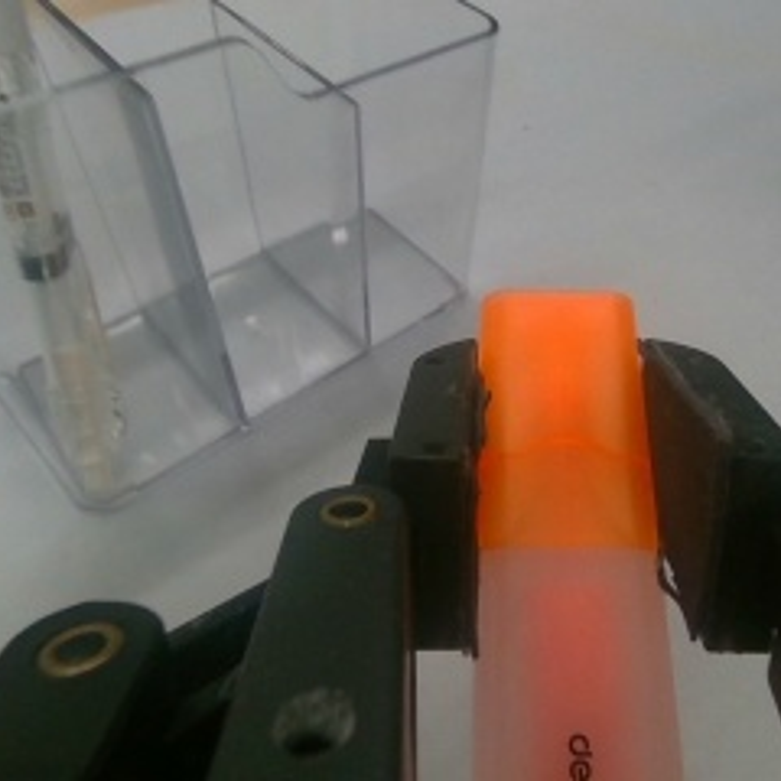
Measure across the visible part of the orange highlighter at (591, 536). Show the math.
Actual span ≈ 2.0 cm
Edges: (479, 536), (655, 536)
Span in pixels = 655 − 479 = 176 px
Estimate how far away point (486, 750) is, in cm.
7.2
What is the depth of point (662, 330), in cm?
22.9
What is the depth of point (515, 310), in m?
0.099
